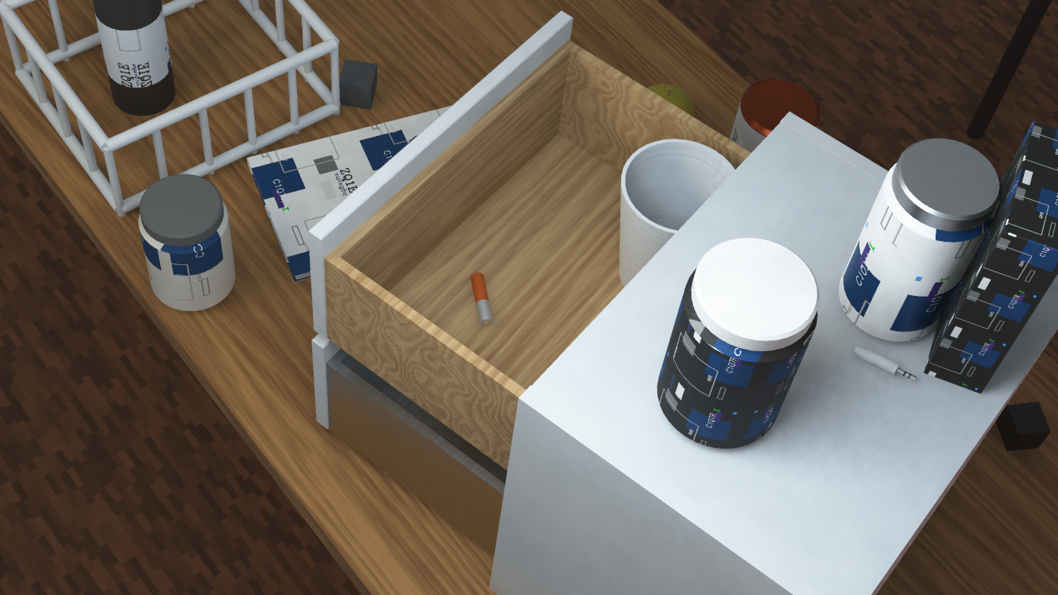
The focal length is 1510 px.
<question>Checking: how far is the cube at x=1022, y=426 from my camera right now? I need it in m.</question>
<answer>~1.30 meters</answer>
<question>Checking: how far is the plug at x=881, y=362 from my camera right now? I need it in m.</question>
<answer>~0.99 meters</answer>
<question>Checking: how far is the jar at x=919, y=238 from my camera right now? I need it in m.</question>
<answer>~0.92 meters</answer>
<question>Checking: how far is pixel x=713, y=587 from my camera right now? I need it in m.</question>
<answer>~0.96 meters</answer>
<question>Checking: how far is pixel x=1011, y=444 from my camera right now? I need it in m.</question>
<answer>~1.31 meters</answer>
